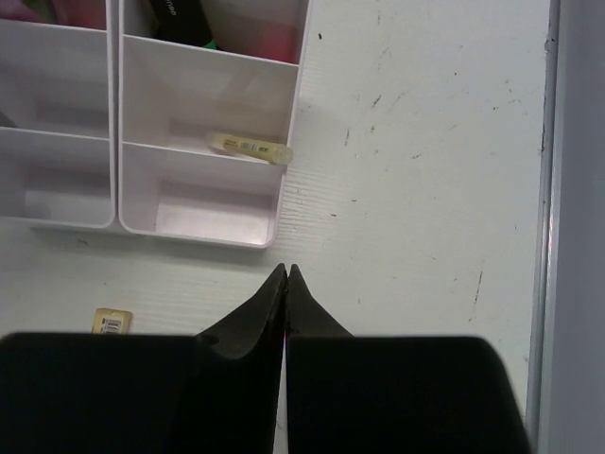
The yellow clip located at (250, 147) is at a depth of 225 mm.
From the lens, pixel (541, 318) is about 335 mm away.
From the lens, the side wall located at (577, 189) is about 360 mm away.
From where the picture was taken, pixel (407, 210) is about 321 mm away.
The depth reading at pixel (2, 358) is 32 mm.
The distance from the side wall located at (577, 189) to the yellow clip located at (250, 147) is 330 mm.
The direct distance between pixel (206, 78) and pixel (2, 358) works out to 217 mm.
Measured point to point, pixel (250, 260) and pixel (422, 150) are 179 mm apart.
